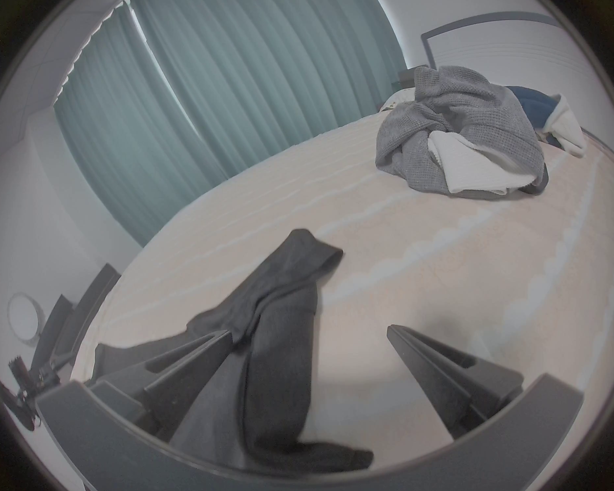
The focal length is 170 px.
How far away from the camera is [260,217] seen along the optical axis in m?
0.274

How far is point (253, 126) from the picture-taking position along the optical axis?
3.504 feet

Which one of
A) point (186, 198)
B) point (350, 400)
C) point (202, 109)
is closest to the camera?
point (350, 400)

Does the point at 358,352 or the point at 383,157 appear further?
the point at 383,157

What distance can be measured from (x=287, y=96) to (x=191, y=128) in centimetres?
77.4

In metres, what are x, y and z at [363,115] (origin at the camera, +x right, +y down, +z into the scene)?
(0.433, -0.986, 1.070)

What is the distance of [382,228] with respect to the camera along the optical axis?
0.146 metres

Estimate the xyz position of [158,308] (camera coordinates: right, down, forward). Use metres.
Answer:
(-0.233, 0.099, 0.203)

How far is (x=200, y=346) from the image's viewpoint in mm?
66

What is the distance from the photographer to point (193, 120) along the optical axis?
968mm

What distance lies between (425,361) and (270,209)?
0.279 meters

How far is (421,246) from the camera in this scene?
115 millimetres

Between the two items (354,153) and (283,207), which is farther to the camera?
(354,153)

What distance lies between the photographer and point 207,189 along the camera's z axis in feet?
4.415

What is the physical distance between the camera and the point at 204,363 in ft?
0.202

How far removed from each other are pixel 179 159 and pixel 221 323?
5.412 ft

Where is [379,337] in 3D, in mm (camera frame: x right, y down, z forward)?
(42, 52, 86)

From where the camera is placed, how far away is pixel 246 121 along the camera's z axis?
3.405ft

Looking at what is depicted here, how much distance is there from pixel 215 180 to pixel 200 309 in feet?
4.818

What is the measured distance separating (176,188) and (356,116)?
1.669 metres

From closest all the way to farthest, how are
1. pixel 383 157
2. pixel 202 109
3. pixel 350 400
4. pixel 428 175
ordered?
pixel 350 400, pixel 428 175, pixel 383 157, pixel 202 109

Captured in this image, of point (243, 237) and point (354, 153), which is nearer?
point (243, 237)

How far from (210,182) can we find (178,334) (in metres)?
1.513
